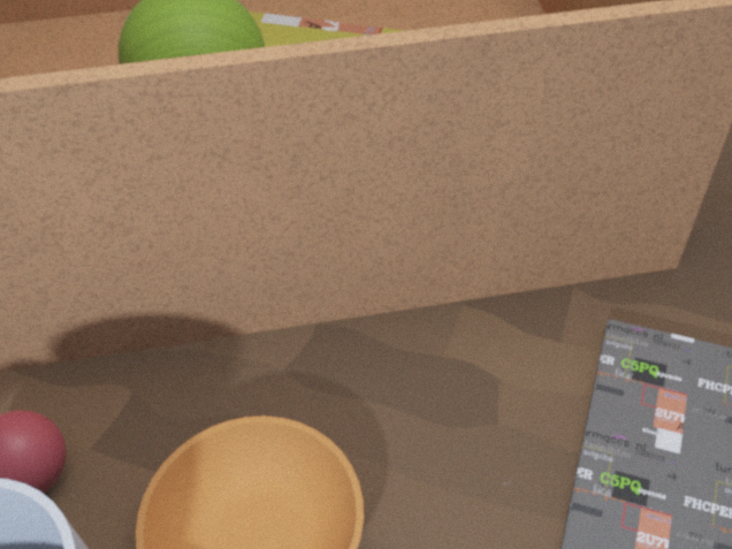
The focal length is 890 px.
Looking through the camera, the ball at (18,450) is about 38.4 cm away.
By my estimate, the bowl at (250,521) is 39.5 cm from the camera.
In camera coordinates, the point at (311,262) has a depth of 42.7 cm.
The depth of the point at (488,13) exceeds that of the point at (617,466) by 22.5 cm.
